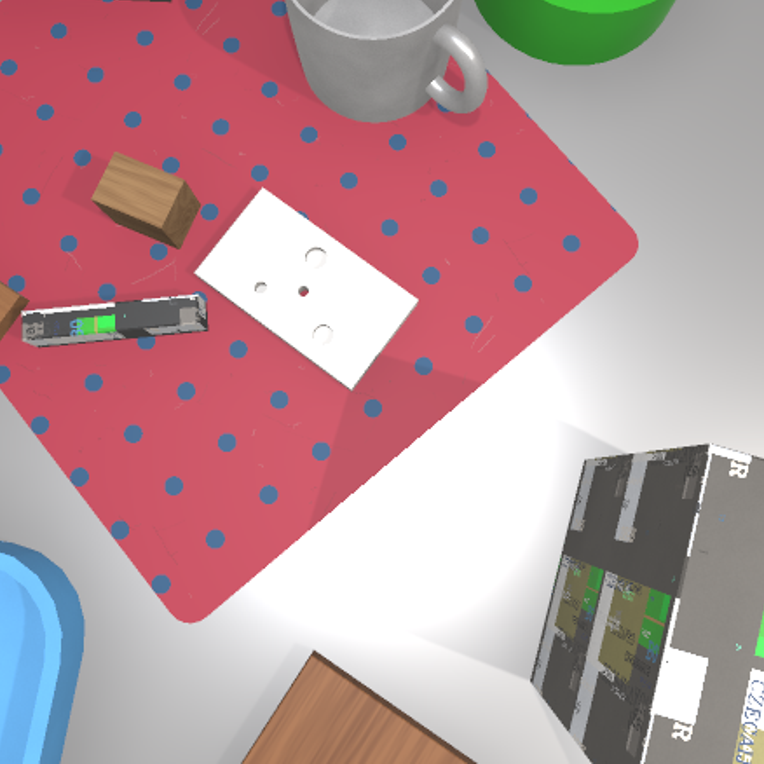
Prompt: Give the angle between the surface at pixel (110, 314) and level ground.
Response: roughly 0°

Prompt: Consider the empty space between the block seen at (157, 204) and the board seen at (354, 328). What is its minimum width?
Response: roughly 1.6 cm

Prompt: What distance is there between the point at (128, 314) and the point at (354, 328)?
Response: roughly 10.4 cm

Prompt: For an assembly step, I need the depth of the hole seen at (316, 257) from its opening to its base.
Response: roughly 0.5 cm

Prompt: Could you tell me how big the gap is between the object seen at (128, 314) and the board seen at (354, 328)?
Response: roughly 0.8 cm

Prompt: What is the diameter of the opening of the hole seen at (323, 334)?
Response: roughly 1.0 cm

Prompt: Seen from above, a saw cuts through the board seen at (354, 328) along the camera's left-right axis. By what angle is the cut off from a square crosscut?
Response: roughly 53°

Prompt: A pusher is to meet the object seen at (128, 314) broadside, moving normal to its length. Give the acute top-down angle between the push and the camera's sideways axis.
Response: roughly 85°

